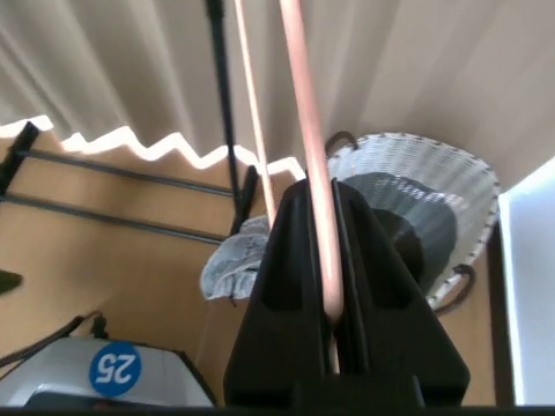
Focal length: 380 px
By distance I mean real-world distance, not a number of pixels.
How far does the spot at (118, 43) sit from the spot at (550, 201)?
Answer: 102.8 cm
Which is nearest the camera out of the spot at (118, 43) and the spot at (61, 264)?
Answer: the spot at (118, 43)
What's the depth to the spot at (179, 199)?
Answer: 111.8 cm
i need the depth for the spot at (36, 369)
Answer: 69.4 cm
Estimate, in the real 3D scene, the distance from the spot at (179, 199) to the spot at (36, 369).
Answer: 55.2 cm
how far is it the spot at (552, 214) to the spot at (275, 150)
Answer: 73.3 cm
